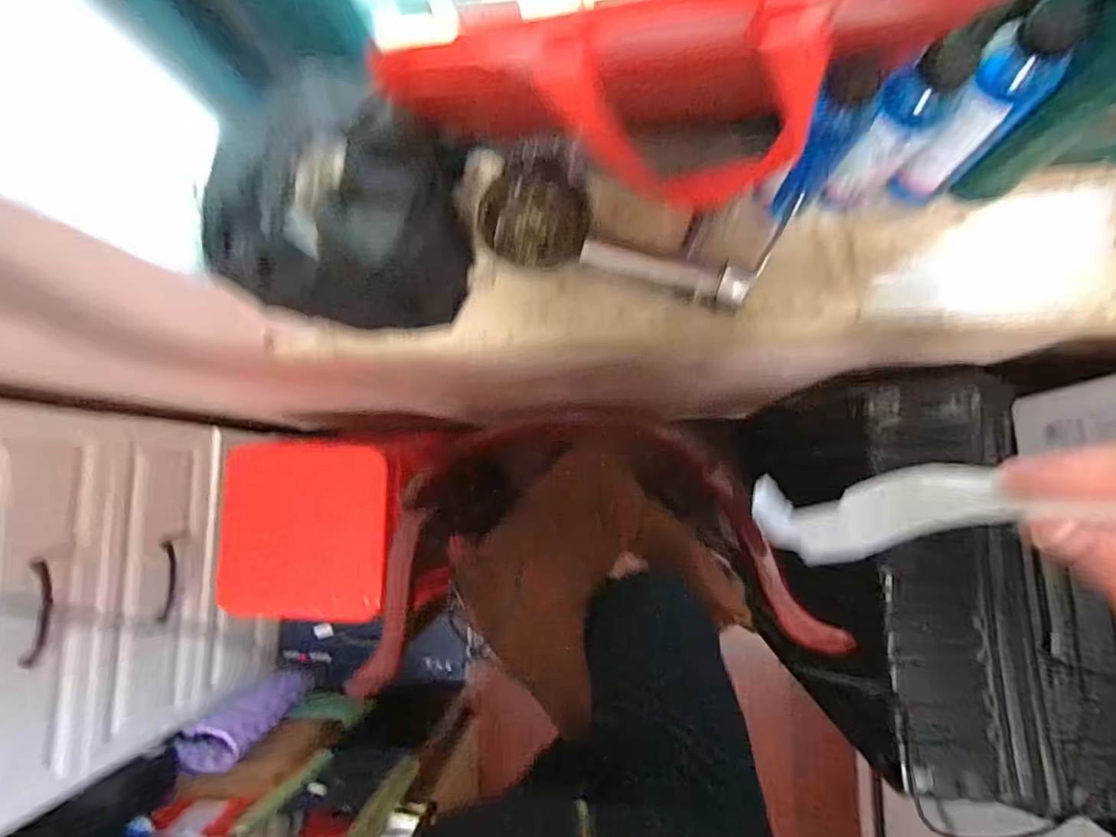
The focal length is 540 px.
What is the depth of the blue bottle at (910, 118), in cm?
38.3
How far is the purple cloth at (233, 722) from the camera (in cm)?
106.7
